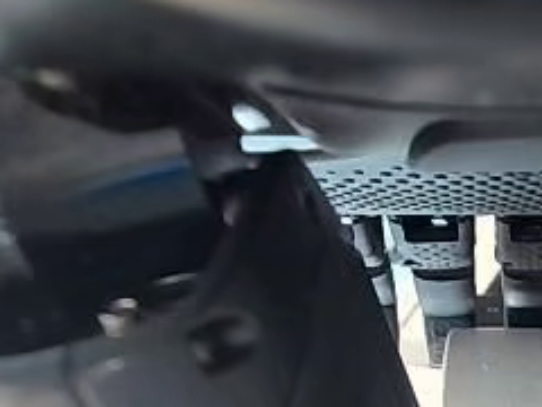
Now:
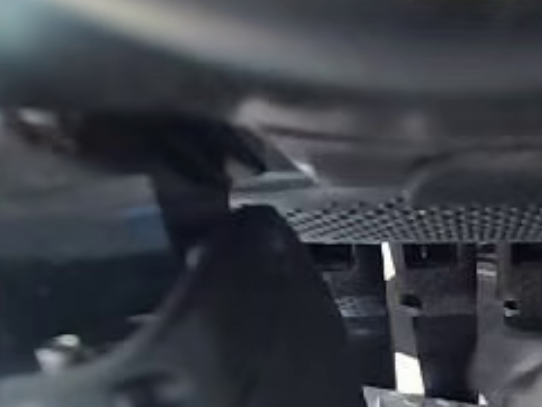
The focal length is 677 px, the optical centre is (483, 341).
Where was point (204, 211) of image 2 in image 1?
on the gripper
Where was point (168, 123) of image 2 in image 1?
on the gripper
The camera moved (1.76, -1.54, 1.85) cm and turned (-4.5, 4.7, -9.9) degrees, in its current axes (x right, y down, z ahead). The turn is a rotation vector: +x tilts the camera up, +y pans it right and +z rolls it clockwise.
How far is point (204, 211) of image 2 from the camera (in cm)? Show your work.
Same point in image 1: it moves with the camera, so can't triangulate
Depth ≈ 6.2 cm
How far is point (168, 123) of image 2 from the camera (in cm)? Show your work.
Same point in image 1: it moves with the camera, so can't triangulate
Depth ≈ 5.7 cm
